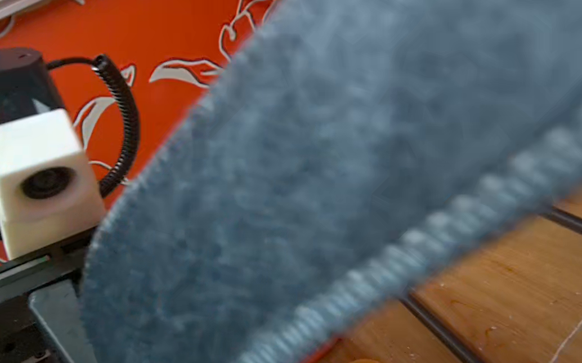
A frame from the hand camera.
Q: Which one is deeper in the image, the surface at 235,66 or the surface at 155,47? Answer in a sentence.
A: Between the surface at 155,47 and the surface at 235,66, the greater distance from the camera belongs to the surface at 155,47.
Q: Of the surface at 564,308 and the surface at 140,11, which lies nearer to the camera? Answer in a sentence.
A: Comparing how far the surface at 564,308 and the surface at 140,11 are from the camera, the nearer is the surface at 564,308.
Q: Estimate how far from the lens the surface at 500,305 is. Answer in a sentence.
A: The depth of the surface at 500,305 is 40.2 centimeters.
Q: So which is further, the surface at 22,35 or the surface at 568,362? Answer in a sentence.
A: Ranking the surface at 22,35 and the surface at 568,362 by depth, the farther comes out as the surface at 22,35.
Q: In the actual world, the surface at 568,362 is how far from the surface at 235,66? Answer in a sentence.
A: The 3D distance between the surface at 568,362 and the surface at 235,66 comes to 39.2 centimeters.
